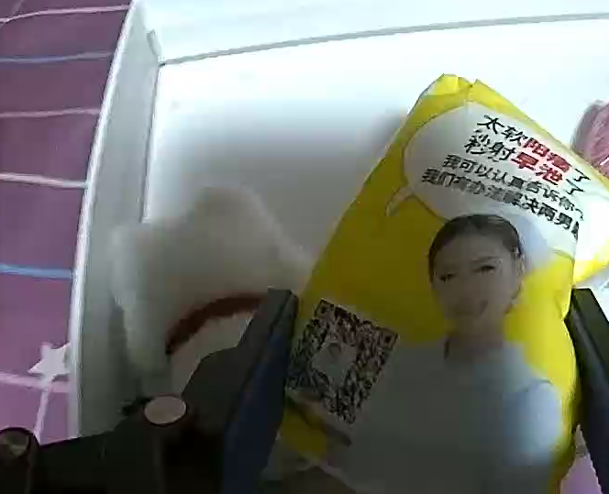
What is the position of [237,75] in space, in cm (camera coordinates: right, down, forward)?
(-3.1, -7.4, 23.9)

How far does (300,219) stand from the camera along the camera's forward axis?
0.197 metres

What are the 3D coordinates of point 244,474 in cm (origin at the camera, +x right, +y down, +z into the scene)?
(-1.1, 3.7, 8.6)

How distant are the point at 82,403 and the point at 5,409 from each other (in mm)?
70

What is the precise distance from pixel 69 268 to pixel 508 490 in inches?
6.69

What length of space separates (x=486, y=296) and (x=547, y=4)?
0.627ft

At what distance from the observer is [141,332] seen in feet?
0.469

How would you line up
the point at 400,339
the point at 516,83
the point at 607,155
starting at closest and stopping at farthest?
the point at 400,339 < the point at 607,155 < the point at 516,83

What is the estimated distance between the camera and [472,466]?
9.3 centimetres

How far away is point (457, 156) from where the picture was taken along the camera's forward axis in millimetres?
121

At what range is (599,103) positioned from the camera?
0.678 feet

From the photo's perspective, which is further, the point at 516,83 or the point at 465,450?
the point at 516,83

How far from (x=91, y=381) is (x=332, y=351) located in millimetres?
68

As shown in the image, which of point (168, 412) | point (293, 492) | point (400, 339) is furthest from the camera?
point (293, 492)

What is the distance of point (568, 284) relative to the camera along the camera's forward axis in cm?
10.5

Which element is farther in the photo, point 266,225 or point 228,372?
point 266,225

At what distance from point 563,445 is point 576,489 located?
0.061 metres

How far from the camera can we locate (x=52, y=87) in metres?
0.262

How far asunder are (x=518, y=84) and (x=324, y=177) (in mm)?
93

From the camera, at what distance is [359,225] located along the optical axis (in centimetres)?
12.1

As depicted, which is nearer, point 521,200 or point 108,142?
point 521,200

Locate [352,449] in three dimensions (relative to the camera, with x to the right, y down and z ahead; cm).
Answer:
(0.8, 3.9, 10.4)

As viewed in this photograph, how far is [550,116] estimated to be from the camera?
0.675 feet
